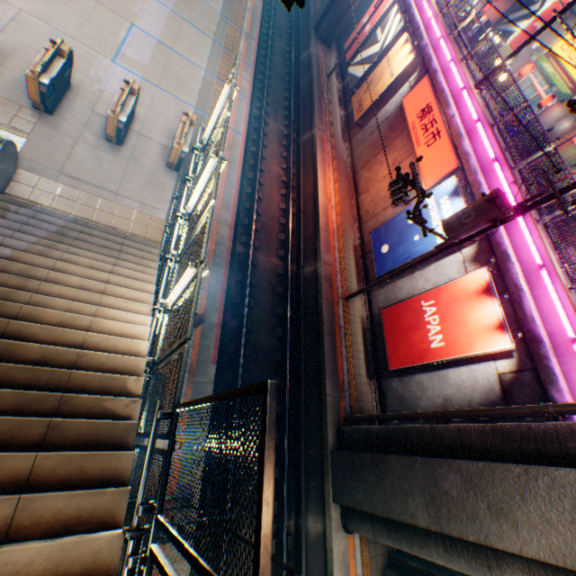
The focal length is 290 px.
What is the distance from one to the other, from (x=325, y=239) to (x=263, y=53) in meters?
15.7

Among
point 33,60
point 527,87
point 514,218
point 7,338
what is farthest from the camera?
point 527,87

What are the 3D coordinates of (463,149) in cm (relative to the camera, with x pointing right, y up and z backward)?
(715, 564, -1177)

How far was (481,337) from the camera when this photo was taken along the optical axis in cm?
893

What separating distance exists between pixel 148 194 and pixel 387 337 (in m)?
10.6

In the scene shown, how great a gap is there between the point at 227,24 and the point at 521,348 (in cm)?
2197

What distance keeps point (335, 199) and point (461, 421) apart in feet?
39.6

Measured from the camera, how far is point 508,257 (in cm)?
930

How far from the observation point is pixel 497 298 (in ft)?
29.1

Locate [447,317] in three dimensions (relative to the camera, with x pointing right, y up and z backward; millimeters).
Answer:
(5543, -1015, -9992)

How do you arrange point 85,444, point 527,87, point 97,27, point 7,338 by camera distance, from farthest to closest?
1. point 527,87
2. point 97,27
3. point 7,338
4. point 85,444

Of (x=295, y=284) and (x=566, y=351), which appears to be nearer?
(x=566, y=351)

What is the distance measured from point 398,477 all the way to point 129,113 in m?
13.7

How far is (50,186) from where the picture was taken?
8352 millimetres

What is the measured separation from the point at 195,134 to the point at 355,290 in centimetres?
1012

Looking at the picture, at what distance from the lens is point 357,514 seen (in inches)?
356

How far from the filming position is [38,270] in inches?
227

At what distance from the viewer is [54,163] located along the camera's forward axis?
866 centimetres

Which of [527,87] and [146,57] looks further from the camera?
[527,87]

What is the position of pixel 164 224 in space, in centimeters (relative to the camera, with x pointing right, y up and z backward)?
(-425, 218, -989)

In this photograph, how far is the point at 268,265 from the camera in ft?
44.1

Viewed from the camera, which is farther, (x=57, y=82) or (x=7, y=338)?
(x=57, y=82)

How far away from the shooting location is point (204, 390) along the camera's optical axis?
8.64 metres
